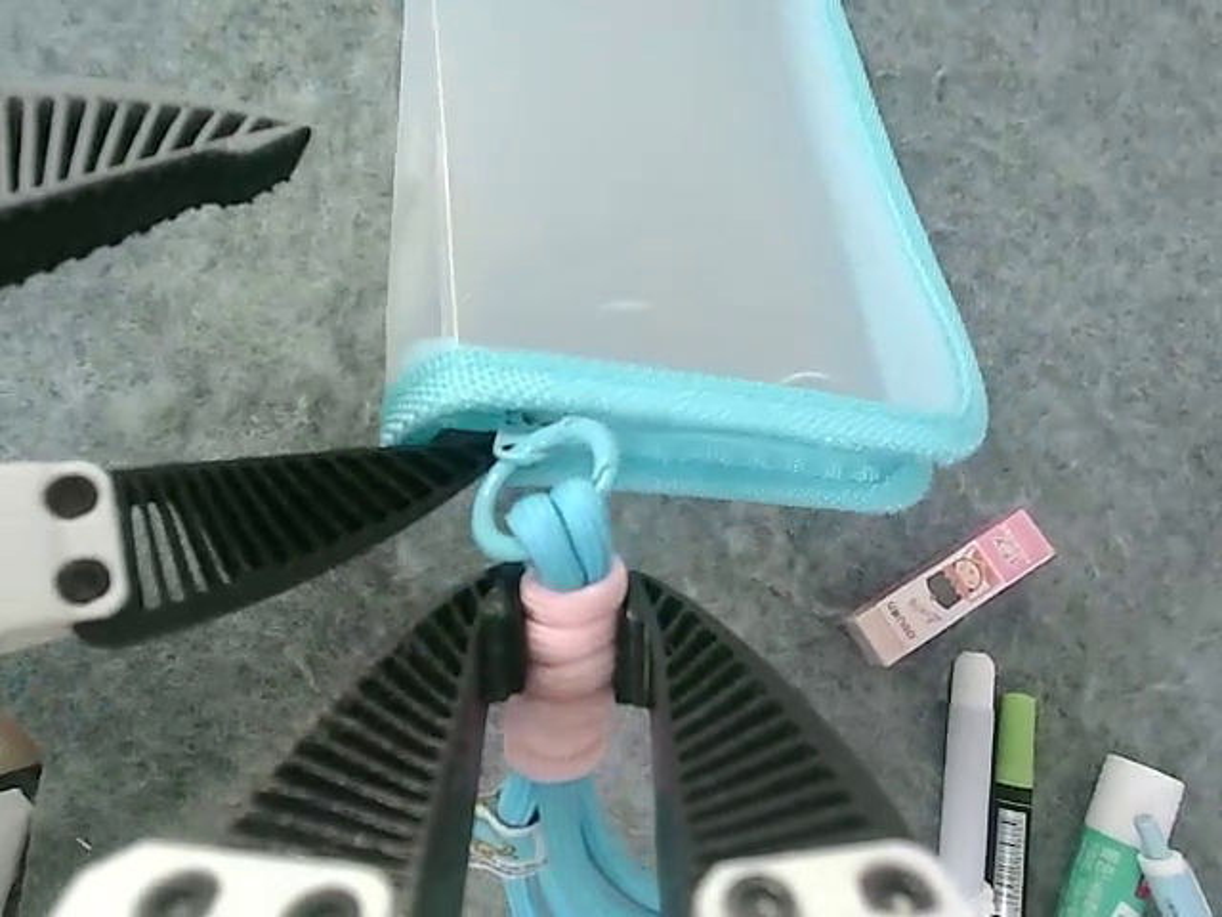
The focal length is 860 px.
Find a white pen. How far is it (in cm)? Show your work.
Position in the image: (969, 767)
Endpoints: (943, 782), (989, 783)
Size in the image = √((989 − 943)² + (783 − 782)²) = 46 px
Physical size ≈ 1.2 cm
Depth = focal length × physical size / size in the image = 860 × 1.2 / 46 = 22.4 cm
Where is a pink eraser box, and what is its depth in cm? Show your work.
Position in the image: (949, 587)
Endpoints: (861, 645), (1040, 531)
Size in the image = √((1040 − 861)² + (645 − 531)²) = 212 px
Physical size ≈ 6.1 cm
Depth = focal length × physical size / size in the image = 860 × 6.1 / 212 = 24.7 cm
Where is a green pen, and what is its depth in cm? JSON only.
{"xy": [1012, 767], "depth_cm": 24.5}
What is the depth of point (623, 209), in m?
0.22
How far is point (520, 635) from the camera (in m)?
0.12
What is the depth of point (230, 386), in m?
0.25
